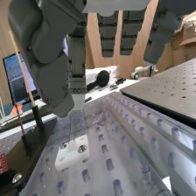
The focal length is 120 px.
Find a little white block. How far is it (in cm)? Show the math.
Location: (73, 153)
Edge pixels: (55, 159), (88, 146)
Apparent size = sqrt((88 - 55)^2 + (159 - 146)^2) = 35 px
Actual size ≈ 4.1 cm
Depth = focal length * actual size / apparent size = 120 * 4.1 / 35 = 14.1 cm
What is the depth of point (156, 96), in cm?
22.9
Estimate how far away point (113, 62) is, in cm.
264.4
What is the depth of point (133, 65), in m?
2.724
